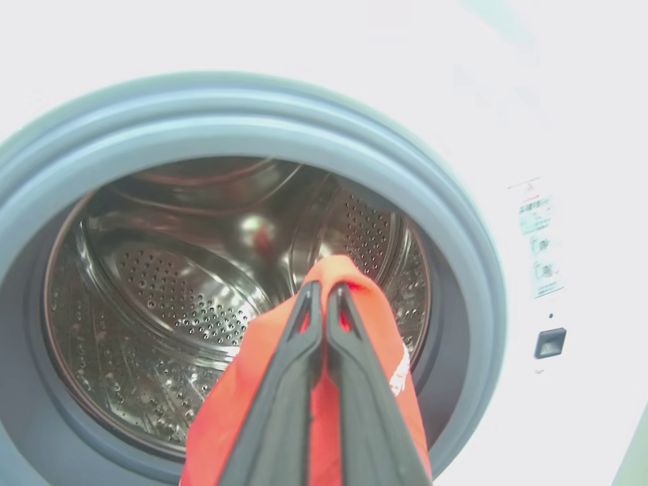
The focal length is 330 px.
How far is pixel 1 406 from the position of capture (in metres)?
0.175

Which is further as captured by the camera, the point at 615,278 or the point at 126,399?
the point at 126,399

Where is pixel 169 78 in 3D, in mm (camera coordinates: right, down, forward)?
(-62, -67, 135)

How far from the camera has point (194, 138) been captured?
0.143 metres

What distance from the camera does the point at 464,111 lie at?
15.8 centimetres

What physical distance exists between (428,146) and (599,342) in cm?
18.6

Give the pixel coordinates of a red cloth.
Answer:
(229,406)

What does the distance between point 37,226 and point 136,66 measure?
85 millimetres

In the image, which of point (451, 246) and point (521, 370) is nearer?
point (451, 246)

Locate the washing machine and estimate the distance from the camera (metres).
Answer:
(600, 122), 0.157 metres

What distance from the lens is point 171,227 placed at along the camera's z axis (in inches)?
19.40

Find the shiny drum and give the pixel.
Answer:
(163,289)

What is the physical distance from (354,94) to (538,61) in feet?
0.277

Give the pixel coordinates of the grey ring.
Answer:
(229, 127)

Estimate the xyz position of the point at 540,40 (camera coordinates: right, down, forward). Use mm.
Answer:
(94, -88, 142)

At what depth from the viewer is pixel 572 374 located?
22.8 centimetres

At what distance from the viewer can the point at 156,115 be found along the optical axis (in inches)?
5.52

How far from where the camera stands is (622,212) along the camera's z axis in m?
0.176

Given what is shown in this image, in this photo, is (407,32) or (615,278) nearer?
(407,32)

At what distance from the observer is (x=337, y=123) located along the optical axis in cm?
15.0

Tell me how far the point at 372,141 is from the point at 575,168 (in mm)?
113
